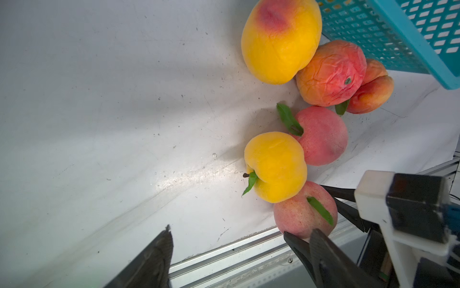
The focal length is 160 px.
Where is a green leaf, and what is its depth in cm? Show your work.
Location: (296, 130)
Endpoints: (278, 103), (299, 136)
Apparent size = √((299 − 278)² + (136 − 103)²) = 39 px
Actual size ≈ 5.1 cm
Distance = focal length × actual size / apparent size = 160 × 5.1 / 39 = 20.9 cm
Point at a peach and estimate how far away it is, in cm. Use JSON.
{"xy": [329, 79], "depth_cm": 17.1}
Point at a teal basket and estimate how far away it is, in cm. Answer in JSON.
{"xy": [405, 33], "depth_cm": 13.7}
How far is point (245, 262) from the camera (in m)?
0.277
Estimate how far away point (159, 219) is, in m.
0.206
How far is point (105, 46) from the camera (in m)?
0.150
